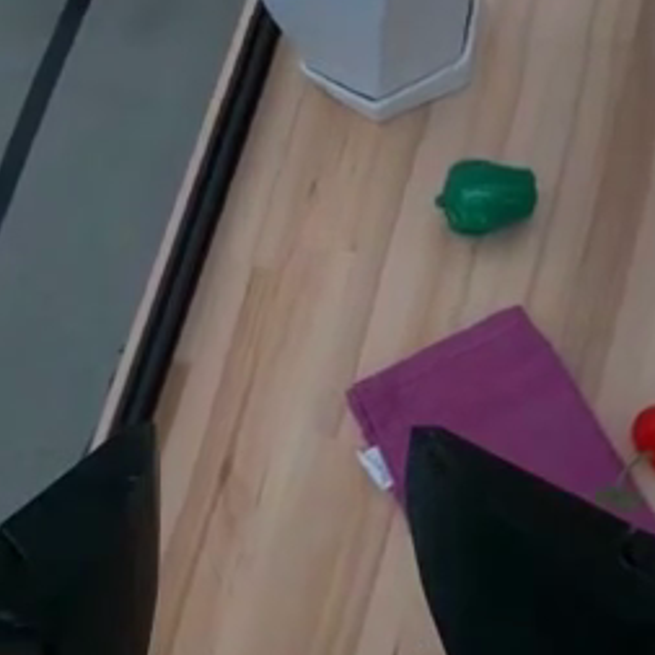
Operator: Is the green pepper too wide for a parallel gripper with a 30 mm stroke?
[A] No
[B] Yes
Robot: B
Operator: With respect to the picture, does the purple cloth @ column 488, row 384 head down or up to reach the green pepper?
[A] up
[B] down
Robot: A
